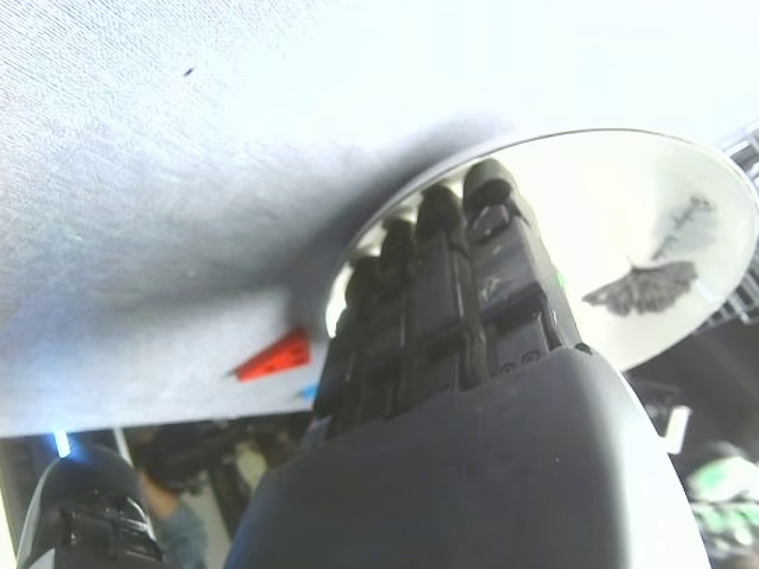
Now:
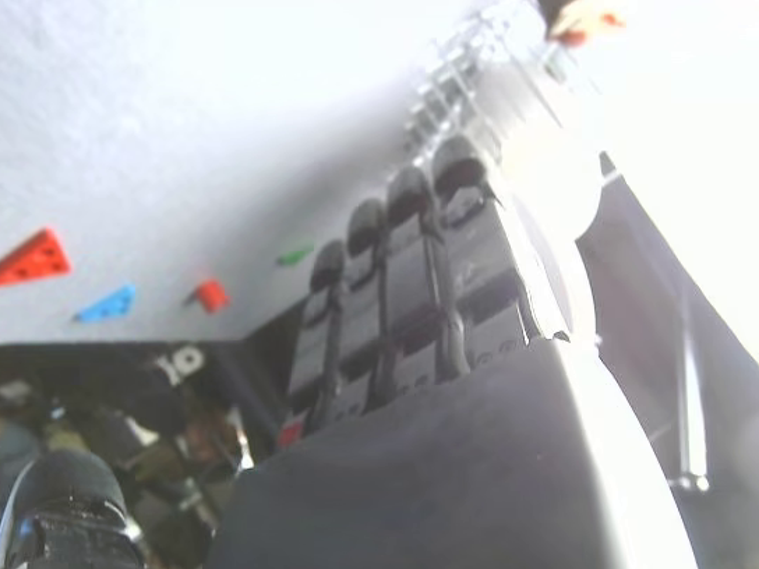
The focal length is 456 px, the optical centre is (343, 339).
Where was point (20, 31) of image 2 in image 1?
[331, 158]
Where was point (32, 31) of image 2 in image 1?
[343, 157]
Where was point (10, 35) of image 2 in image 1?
[320, 164]
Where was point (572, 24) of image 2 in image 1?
out of view
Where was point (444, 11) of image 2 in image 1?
out of view
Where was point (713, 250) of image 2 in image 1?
out of view
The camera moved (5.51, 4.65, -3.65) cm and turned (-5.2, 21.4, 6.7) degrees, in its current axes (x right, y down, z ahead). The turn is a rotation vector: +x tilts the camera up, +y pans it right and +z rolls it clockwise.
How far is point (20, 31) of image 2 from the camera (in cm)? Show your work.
Same point in image 1: (331, 158)
Lens distortion: small
Without the rotation = (331, 158) rotated by (5.2, -21.4, -6.7) degrees = (118, 101)
Shift in x = 118 - 20 = 98 px
Pixels from centre = 118 - 343 = -225 px
Depth = (focal length · move right - pixels from centre · move ahead) / shift = (456 · 5.51 - (-225) · (-3.65)) / 98 = (2512.56 - 821.25) / 98 = 1691.31 / 98 = 17.3 cm
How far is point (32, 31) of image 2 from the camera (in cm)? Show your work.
Same point in image 1: (343, 157)
Lens distortion: small
Without the rotation = (343, 157) rotated by (5.2, -21.4, -6.7) degrees = (133, 101)
Shift in x = 133 - 32 = 101 px
Pixels from centre = 133 - 343 = -210 px
Depth = (focal length · move right - pixels from centre · move ahead) / shift = (456 · 5.51 - (-210) · (-3.65)) / 101 = (2512.56 - 766.5) / 101 = 1746.06 / 101 = 17.3 cm
